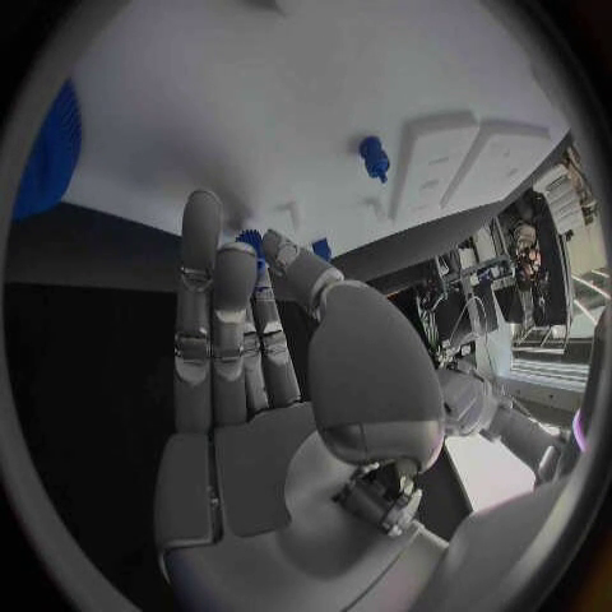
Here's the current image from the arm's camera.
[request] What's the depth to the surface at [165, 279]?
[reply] 16.5cm
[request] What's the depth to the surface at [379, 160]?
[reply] 7.4cm
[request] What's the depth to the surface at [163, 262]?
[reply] 13.5cm
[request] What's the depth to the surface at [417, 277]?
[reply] 116.1cm
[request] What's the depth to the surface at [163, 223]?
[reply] 8.8cm
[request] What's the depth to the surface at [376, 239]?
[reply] 22.3cm
